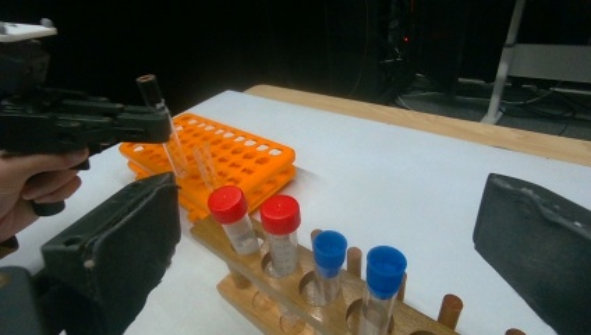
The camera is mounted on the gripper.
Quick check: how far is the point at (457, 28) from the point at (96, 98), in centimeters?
166.1
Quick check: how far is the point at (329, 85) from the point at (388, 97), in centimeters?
41.4
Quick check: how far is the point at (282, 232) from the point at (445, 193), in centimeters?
25.0
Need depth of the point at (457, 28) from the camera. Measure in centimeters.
147.1
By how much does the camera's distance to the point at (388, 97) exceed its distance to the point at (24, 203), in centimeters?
160.9
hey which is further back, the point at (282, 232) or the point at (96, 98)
point at (96, 98)
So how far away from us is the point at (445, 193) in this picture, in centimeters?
33.4
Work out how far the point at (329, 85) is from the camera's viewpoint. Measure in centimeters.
171.0
